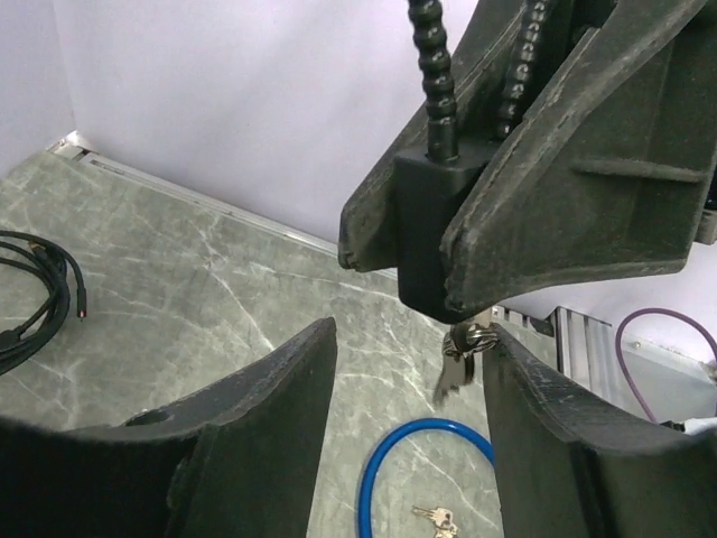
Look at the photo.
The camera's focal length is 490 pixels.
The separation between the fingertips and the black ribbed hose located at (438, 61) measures 89 mm.
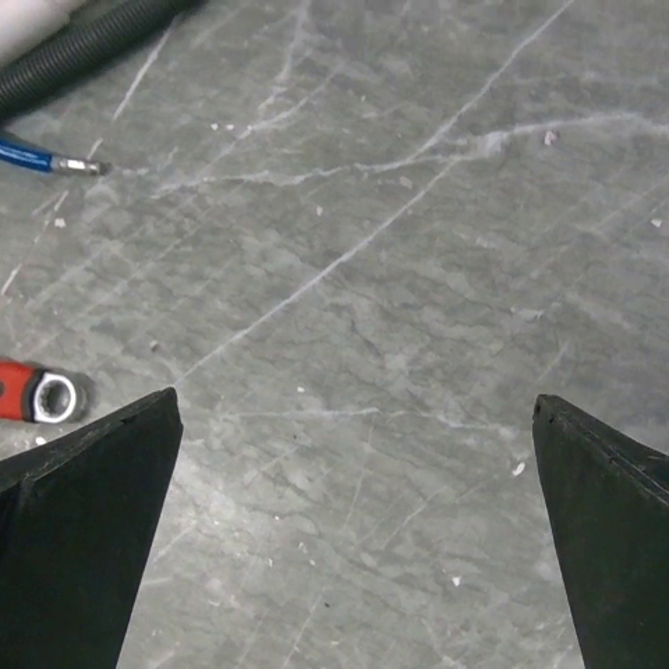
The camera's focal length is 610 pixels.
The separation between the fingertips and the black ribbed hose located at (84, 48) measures 369 mm.
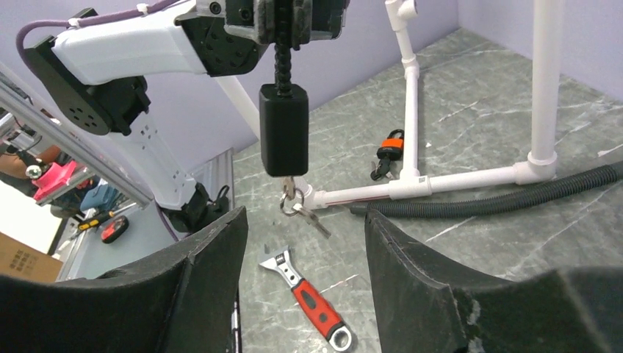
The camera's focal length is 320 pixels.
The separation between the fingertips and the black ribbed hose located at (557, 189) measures 435 mm.
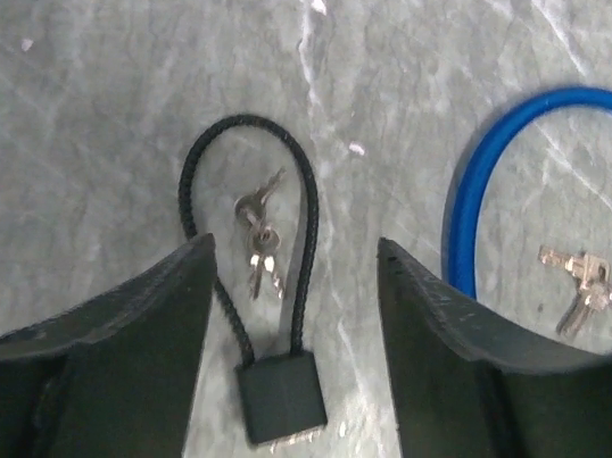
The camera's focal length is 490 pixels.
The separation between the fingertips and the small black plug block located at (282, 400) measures 82 mm.
